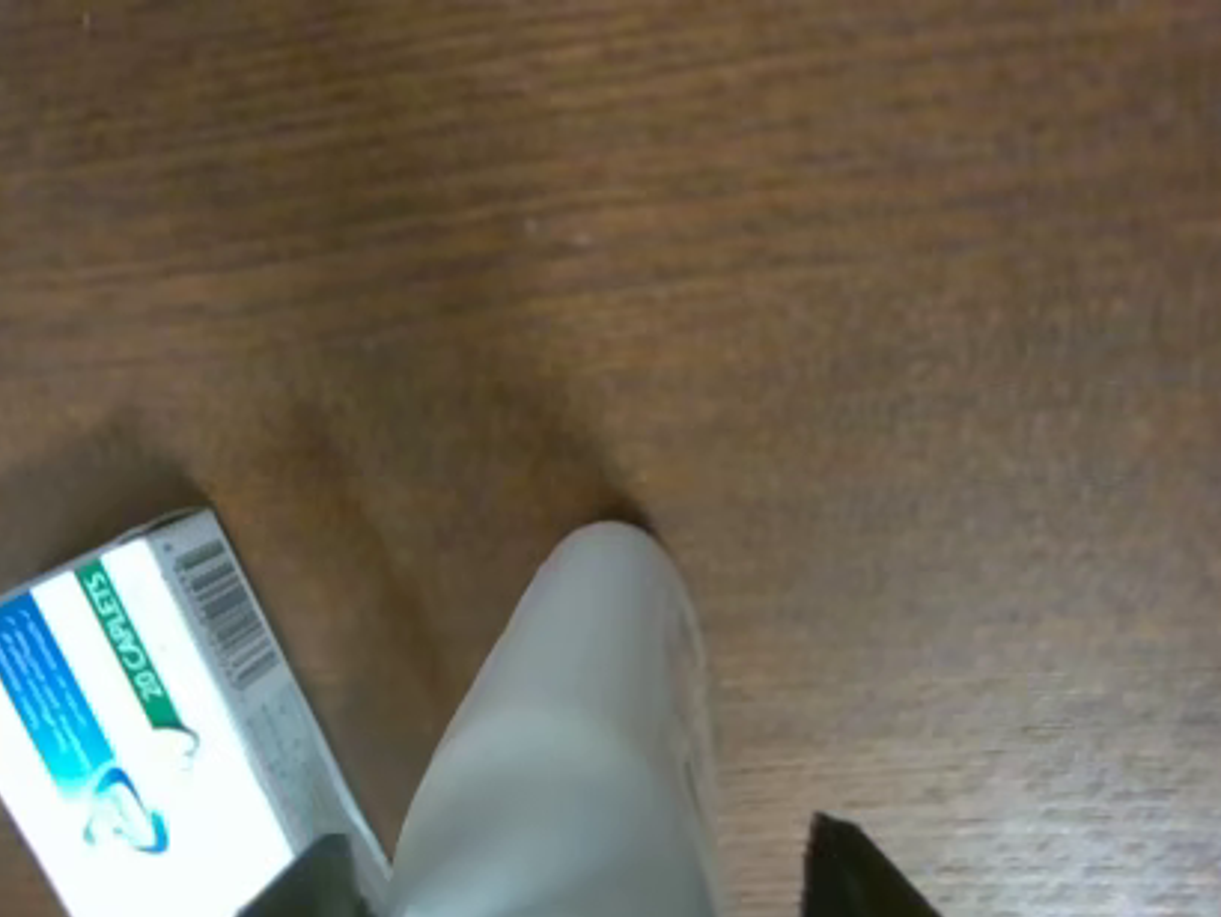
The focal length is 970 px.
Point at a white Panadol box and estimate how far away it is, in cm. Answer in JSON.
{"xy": [117, 686], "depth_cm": 16.2}
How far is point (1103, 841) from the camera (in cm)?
17.0
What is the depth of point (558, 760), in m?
0.099
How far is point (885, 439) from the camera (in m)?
0.161
